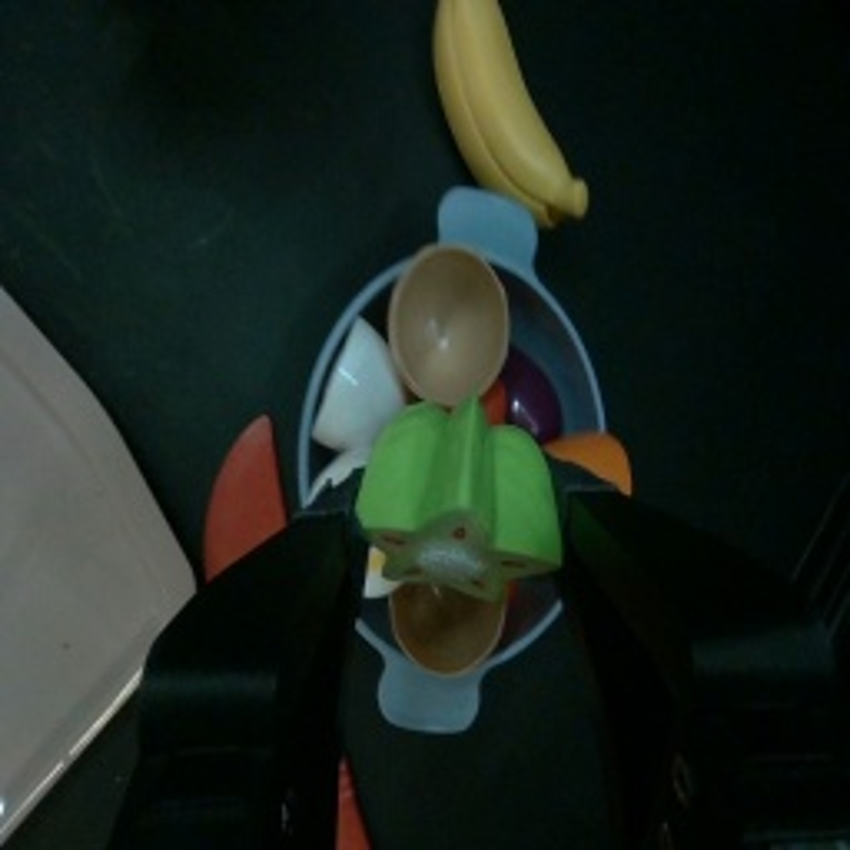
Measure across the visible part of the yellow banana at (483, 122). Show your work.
Physical span: about 5.0 cm
Edges: (453, 137), (530, 100)
Apparent span = sqrt((530 - 453)^2 + (137 - 100)^2) = 85 px
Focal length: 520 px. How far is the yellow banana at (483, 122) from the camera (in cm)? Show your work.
Distance = focal length * physical span / apparent span = 520 * 5.0 / 85 = 30.6 cm
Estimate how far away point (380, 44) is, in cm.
33.1
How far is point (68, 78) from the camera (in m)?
0.300
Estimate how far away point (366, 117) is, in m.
0.327
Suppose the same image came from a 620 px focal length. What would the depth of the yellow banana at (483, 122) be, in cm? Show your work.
Distance = focal length * physical span / apparent span = 620 * 5.0 / 85 = 36.5 cm
